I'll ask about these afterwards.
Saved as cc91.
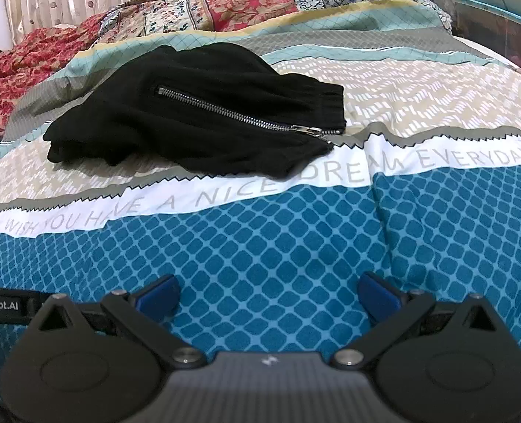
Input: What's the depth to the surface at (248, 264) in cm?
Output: The depth is 14.6 centimetres.
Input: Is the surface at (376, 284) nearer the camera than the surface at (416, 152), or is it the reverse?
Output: The surface at (376, 284) is closest.
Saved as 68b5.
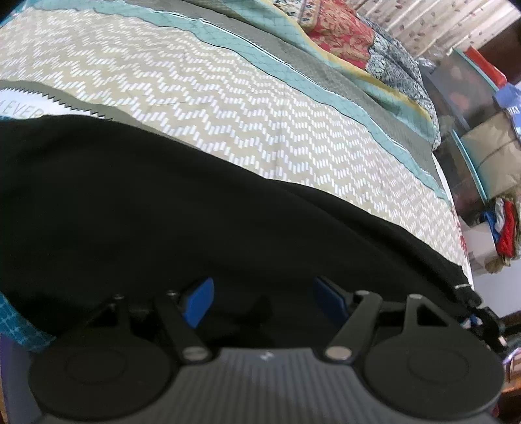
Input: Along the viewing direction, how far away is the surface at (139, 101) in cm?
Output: Close to 21.9 centimetres.
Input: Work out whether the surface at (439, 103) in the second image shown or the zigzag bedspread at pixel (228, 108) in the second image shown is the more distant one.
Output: It would be the surface at (439, 103) in the second image shown.
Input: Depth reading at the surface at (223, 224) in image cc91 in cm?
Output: Roughly 17.0 centimetres.
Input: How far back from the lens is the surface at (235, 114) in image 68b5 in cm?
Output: About 29.9 centimetres from the camera.
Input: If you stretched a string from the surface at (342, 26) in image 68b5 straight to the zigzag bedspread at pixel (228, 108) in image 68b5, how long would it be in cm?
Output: I get 52.7 centimetres.
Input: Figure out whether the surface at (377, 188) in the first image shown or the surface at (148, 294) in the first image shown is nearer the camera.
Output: The closer one is the surface at (148, 294) in the first image shown.
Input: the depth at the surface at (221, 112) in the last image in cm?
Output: Around 28.6 centimetres.
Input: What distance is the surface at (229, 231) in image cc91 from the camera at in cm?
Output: Maybe 16.5 centimetres.
